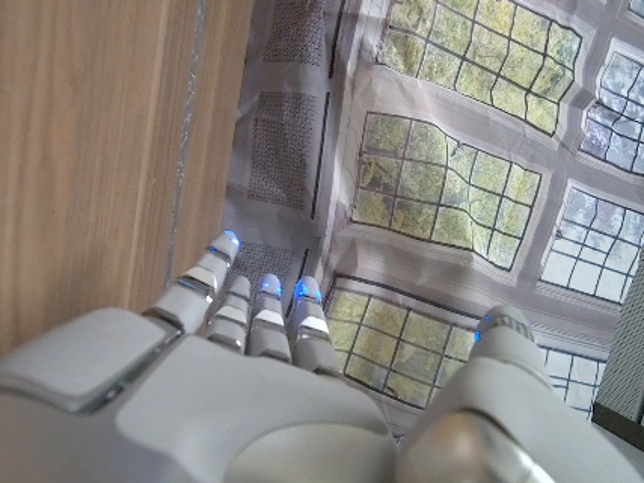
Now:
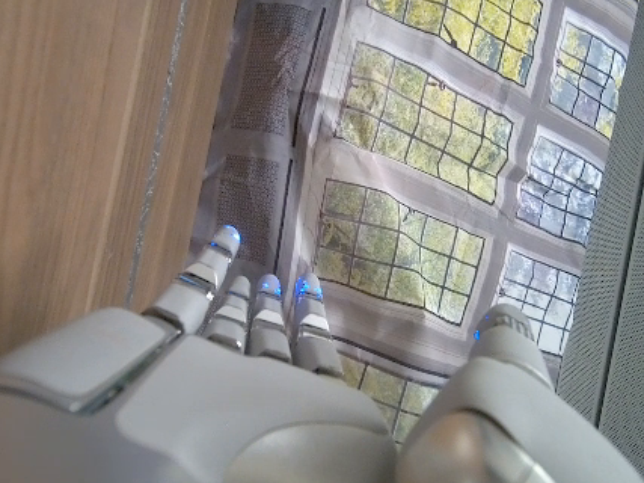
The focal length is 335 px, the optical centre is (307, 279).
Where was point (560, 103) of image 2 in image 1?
[642, 9]
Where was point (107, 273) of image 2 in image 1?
[152, 199]
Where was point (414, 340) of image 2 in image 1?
[460, 284]
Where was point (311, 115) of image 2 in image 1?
[350, 40]
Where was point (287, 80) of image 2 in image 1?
[323, 1]
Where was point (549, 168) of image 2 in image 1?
[622, 90]
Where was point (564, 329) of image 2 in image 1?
[628, 275]
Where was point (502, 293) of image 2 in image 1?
[559, 235]
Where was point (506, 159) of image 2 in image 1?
[571, 81]
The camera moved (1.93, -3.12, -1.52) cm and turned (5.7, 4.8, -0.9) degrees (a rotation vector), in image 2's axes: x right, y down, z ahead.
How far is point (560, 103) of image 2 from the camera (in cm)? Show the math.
Same point in image 1: (642, 9)
Lens distortion: small, but non-square pixels can throw off triangulation
Estimated depth ≈ 69.3 cm
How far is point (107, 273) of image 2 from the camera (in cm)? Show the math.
Same point in image 1: (152, 199)
Lens distortion: small, but non-square pixels can throw off triangulation
Estimated depth ≈ 28.3 cm
